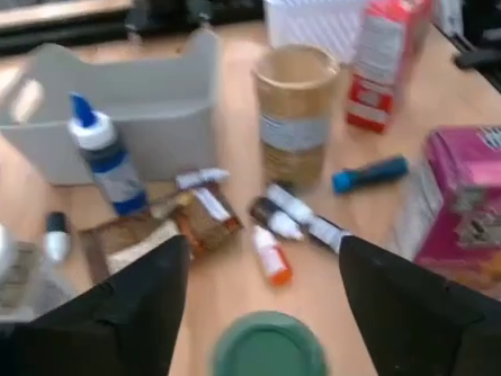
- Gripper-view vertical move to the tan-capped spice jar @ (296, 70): up
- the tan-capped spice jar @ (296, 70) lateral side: right
